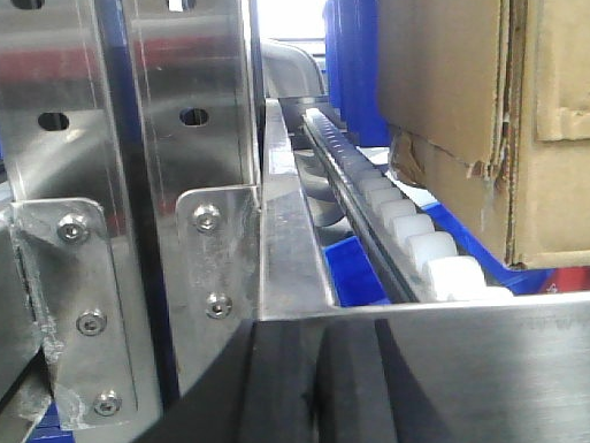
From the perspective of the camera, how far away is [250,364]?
0.083 metres

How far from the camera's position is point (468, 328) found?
4.56 inches

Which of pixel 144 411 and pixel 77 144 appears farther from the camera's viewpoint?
pixel 144 411

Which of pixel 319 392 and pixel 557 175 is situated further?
pixel 557 175

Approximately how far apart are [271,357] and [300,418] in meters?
0.014

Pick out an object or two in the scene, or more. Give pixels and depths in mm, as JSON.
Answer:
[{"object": "carton", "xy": [546, 90], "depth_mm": 234}]

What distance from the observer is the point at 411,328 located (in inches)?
4.39

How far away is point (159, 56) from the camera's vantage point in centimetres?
23.5

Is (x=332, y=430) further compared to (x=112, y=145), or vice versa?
(x=112, y=145)

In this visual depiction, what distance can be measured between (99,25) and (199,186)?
3.14 inches

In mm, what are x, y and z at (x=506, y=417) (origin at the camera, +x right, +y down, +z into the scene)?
(45, 42, 125)

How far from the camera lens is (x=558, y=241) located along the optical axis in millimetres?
257

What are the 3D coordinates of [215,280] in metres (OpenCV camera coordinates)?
(-0.039, 0.028, 0.280)

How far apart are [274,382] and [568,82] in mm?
208

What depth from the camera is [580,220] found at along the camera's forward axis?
253mm

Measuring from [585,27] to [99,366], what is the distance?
10.61 inches

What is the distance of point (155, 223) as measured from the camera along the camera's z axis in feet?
0.885

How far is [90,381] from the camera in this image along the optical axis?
294 mm
